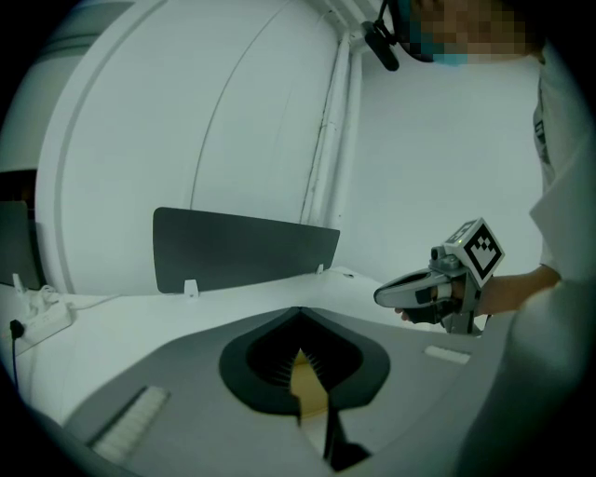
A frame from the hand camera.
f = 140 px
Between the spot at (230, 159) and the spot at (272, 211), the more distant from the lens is the spot at (272, 211).
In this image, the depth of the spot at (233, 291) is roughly 43.3cm.
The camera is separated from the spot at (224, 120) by 37.3cm.
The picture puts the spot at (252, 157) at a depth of 48.8cm.
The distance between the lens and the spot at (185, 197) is 36.7cm.
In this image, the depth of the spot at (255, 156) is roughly 49.3cm.
